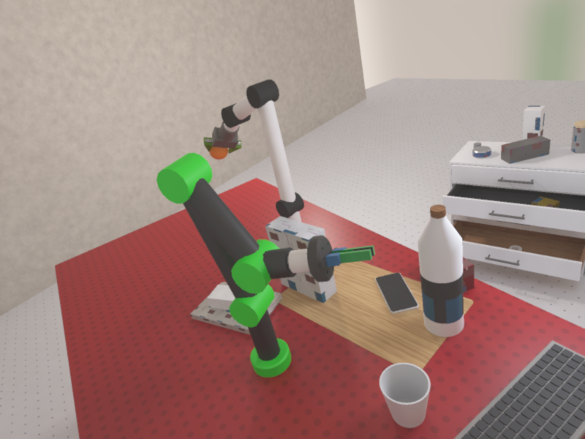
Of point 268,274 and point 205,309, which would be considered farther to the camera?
point 205,309

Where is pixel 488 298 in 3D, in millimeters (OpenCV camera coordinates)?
(484, 194, 982)

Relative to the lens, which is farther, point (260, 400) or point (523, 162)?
point (523, 162)

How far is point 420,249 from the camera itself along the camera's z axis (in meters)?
0.836

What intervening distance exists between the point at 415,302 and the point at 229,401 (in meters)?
0.507

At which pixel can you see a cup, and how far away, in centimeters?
[406,390], 78.4 centimeters

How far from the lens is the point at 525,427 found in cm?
68.3

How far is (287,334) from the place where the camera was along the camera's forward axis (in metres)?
1.023

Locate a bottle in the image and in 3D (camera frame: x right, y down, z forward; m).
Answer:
[441, 274], at (0.309, 0.114, 0.825)

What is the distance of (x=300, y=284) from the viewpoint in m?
1.135

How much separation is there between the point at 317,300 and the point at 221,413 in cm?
38.6

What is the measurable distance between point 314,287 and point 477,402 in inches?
18.41

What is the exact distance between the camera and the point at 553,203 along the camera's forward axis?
1.829 meters

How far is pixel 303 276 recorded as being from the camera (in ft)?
3.612

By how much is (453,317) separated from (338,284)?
0.353m

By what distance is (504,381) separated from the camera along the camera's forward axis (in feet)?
2.563

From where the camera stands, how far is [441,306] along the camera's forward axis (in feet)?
2.839

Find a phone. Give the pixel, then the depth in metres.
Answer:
(396, 293), 1.053 metres

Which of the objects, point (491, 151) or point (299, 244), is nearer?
point (299, 244)

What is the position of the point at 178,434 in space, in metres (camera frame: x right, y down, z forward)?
(-0.240, 0.452, 0.835)
